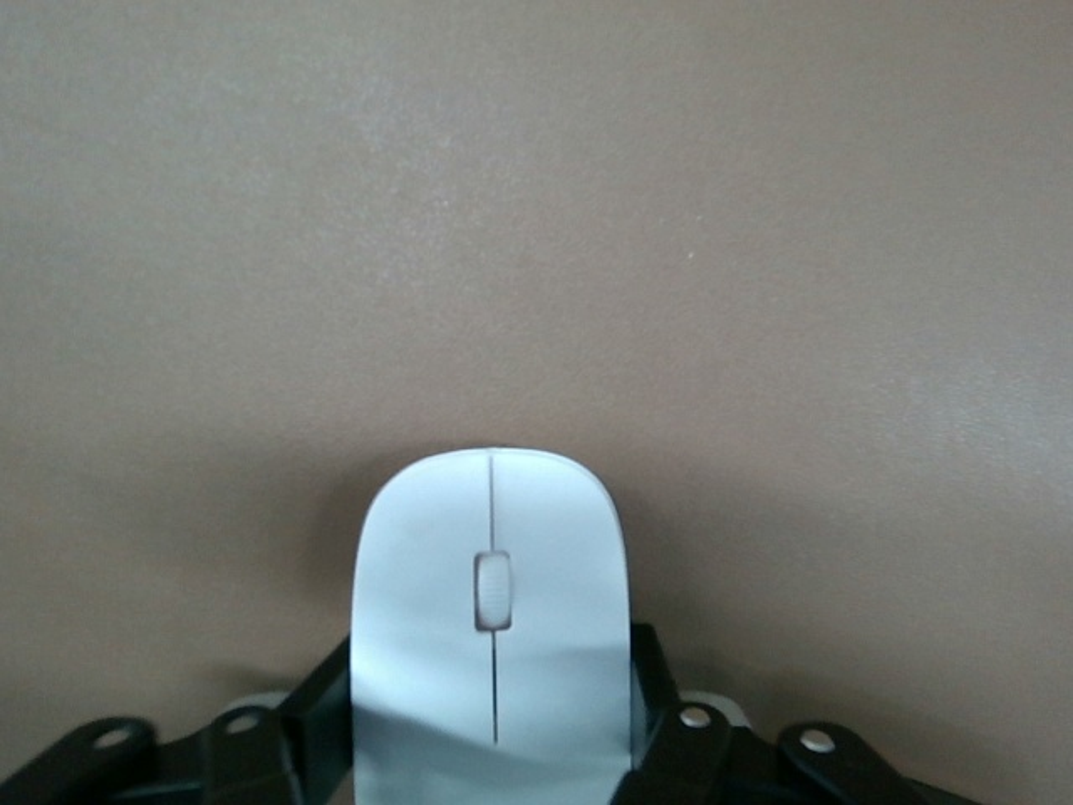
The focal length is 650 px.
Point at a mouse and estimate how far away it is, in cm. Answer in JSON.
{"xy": [490, 616], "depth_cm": 13.5}
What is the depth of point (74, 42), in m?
0.133
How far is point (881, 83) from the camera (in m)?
0.153
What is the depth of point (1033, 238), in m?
0.159
